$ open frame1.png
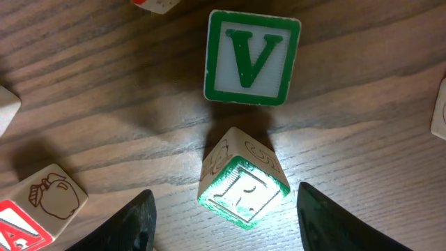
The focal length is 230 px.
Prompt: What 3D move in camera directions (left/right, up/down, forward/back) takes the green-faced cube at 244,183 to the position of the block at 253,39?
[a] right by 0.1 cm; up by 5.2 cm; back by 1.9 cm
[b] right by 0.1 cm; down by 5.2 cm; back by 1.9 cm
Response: [a]

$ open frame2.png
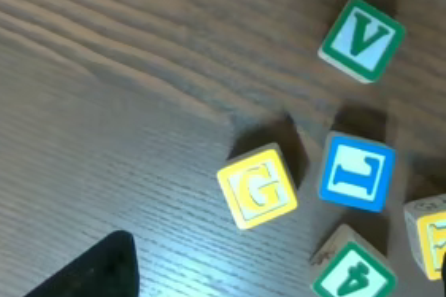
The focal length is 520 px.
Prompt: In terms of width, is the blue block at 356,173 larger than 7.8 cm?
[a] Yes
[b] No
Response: [b]

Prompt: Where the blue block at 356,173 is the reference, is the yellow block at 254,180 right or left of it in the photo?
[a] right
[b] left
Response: [b]

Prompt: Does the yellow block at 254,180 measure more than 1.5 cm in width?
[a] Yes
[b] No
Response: [a]

